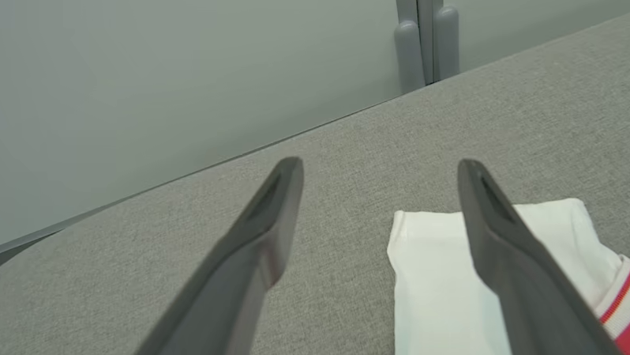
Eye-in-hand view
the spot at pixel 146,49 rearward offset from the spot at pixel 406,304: 29.7 centimeters
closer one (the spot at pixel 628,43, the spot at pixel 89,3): The spot at pixel 628,43
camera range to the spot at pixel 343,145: 31.9 centimeters
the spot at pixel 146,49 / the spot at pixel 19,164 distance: 29.7 centimeters
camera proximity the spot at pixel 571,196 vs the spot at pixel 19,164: The spot at pixel 571,196
